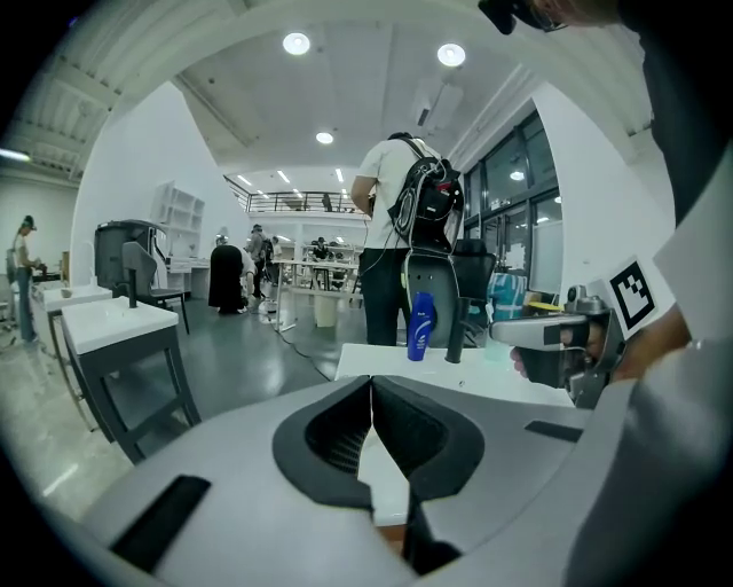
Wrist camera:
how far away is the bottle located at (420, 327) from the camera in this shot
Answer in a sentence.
The depth of the bottle located at (420, 327) is 1.3 feet.
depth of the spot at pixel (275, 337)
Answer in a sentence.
The camera is separated from the spot at pixel (275, 337) by 5.0 feet.
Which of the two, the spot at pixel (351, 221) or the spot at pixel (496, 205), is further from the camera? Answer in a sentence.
As for the spot at pixel (351, 221) and the spot at pixel (496, 205), the farther away is the spot at pixel (351, 221).
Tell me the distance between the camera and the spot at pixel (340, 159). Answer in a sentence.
Relative to the camera, the spot at pixel (340, 159) sits at a depth of 15.2 feet.
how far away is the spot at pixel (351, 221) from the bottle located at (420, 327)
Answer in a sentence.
The distance separating the bottle located at (420, 327) and the spot at pixel (351, 221) is roughly 17.3 feet.
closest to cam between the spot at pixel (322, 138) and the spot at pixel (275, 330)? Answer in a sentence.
When the spot at pixel (322, 138) and the spot at pixel (275, 330) are compared by distance to the camera, the closer is the spot at pixel (275, 330).
